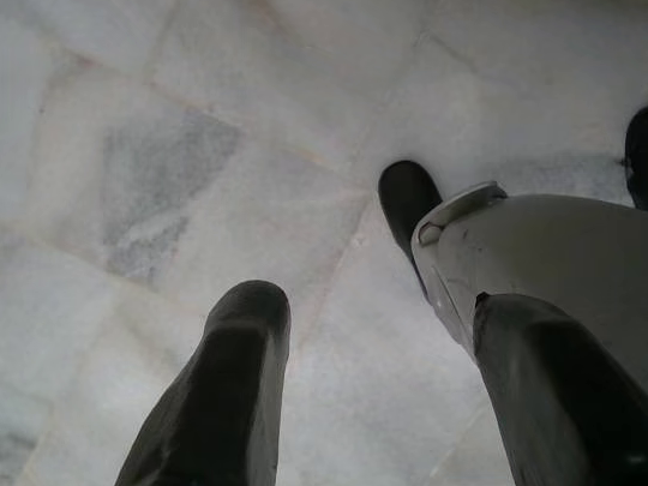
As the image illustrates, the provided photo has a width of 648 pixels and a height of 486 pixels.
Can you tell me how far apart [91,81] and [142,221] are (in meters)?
0.185

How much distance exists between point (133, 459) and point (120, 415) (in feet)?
2.401

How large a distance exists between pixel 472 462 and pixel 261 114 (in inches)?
21.47

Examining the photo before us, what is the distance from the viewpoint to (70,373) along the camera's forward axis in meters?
0.700

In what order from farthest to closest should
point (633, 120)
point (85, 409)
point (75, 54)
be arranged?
point (85, 409), point (75, 54), point (633, 120)

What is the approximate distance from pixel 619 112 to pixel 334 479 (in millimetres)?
609

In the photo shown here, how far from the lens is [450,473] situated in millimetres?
659

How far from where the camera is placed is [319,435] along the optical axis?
0.671 meters

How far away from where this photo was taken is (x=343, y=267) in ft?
2.062

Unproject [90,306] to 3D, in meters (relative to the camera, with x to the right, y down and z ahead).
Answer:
(-0.326, 0.089, 0.678)

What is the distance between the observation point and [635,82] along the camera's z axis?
55.4 centimetres

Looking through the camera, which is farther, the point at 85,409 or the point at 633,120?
the point at 85,409

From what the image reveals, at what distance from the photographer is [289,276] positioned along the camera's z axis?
2.095 ft

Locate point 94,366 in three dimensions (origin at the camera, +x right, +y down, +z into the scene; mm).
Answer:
(-330, 178, 694)

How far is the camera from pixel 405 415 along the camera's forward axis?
65.1cm

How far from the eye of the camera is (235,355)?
0.229 ft

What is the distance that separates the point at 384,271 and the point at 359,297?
1.86 inches

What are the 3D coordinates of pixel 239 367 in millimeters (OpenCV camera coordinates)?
(-12, 17, 67)

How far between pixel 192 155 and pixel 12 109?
0.243 m

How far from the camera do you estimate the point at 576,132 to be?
0.572 metres

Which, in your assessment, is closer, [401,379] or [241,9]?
[241,9]

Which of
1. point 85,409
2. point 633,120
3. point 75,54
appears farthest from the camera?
point 85,409

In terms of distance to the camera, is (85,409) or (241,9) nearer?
(241,9)
